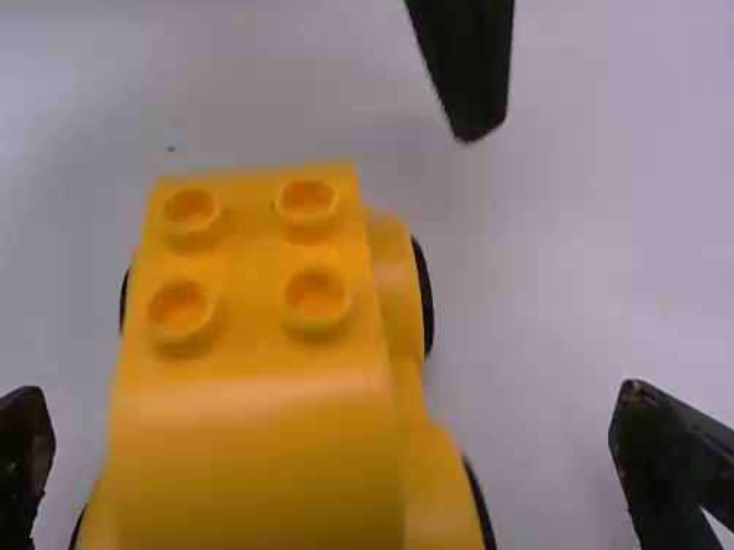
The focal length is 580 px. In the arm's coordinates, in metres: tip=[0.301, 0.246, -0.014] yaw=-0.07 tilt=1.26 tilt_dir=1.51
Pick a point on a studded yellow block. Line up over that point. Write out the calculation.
Studded yellow block: at (271, 429)
Going straight down, the gripper lands at: (333, 416)
Error right in the picture ≈ -0.007 m
Error up in the picture ≈ -0.015 m
Picture right, in the arm's axes = (cos(yaw), sin(yaw)) = (cos(-0.07), sin(-0.07)) = (0.998, -0.070)
Picture up, in the arm's axes = (-sin(yaw), cos(yaw)) = (0.070, 0.998)
Move = error right · picture right + error up · picture up = -0.007 · (0.998, -0.070) + (-0.015) · (0.070, 0.998) = (-0.008, -0.014) m
Target = tip + move = (0.301, 0.246) + (-0.008, -0.014) = (0.293, 0.232) m
Distance to move = √((-0.008)² + (-0.014)²) = 0.016 m
Lined up to begin with (within 0.02 m)? 0.016 < 0.02, so yes
